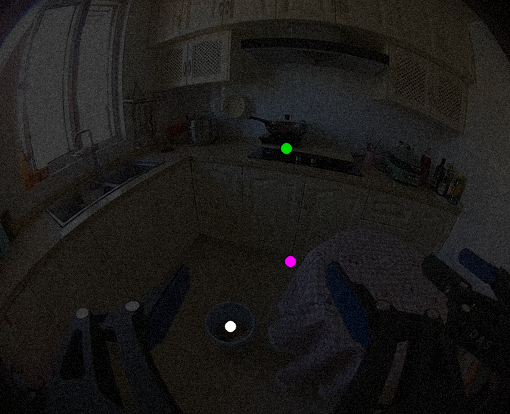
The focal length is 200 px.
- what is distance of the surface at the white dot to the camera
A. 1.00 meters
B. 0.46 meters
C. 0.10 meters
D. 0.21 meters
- A.
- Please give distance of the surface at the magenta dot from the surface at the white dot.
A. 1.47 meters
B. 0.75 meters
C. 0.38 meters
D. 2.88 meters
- B.
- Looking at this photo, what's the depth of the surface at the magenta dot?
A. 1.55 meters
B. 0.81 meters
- A.
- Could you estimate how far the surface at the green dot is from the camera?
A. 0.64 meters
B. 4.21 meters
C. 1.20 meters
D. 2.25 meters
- C.
